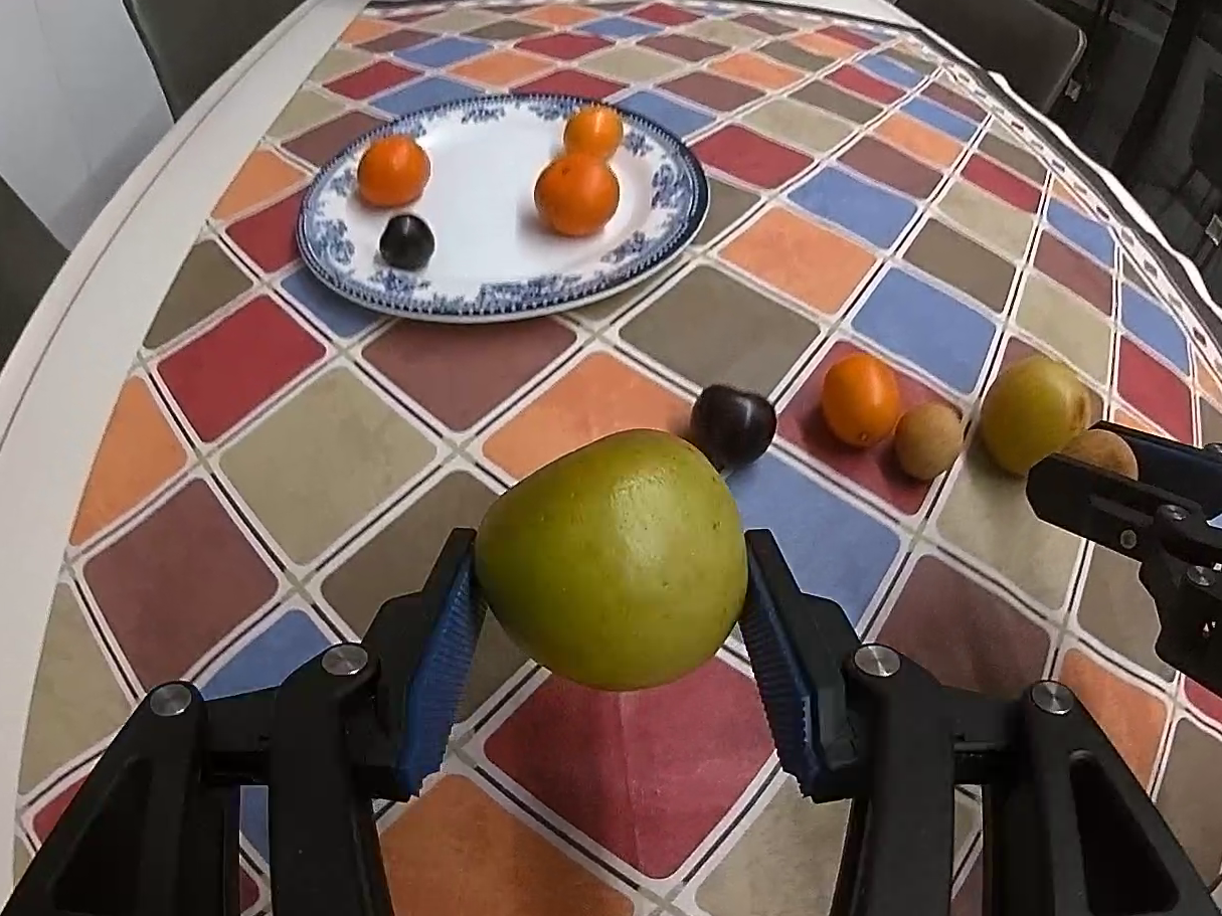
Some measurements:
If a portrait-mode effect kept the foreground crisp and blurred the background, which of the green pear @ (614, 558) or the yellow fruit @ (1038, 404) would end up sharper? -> the green pear
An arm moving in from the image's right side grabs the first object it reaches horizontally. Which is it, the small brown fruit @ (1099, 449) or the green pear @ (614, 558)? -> the small brown fruit
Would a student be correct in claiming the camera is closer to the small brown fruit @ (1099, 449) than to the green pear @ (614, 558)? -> no
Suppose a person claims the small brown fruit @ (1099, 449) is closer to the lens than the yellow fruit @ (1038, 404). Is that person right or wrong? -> right
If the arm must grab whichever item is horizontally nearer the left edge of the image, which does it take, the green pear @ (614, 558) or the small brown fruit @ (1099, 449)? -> the green pear
